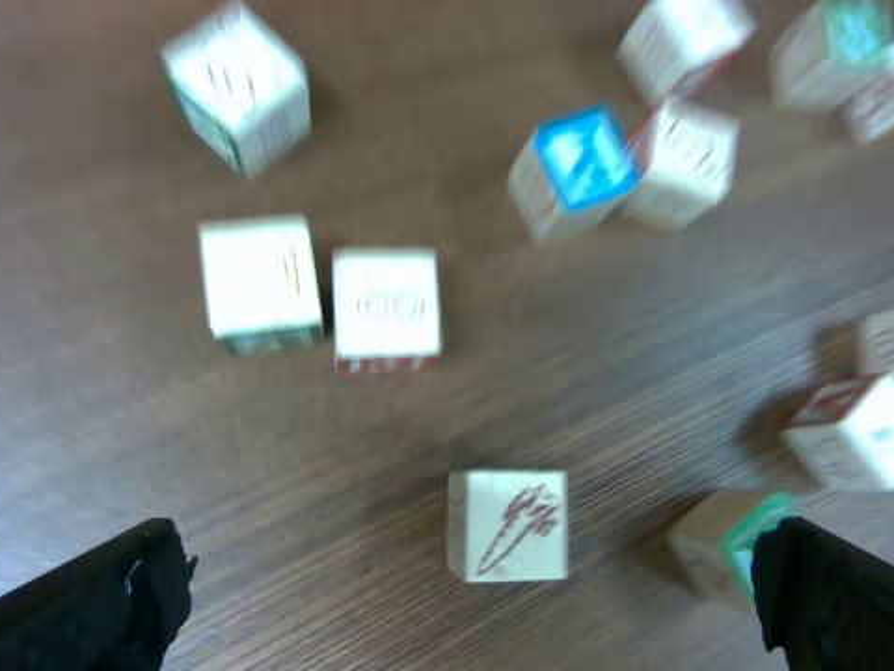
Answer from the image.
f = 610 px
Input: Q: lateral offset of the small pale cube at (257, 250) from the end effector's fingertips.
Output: Left: 6.4 cm
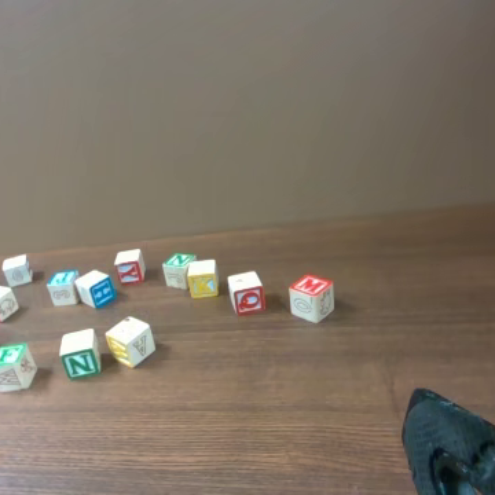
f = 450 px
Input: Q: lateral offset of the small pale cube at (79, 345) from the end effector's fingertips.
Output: Left: 9.9 cm
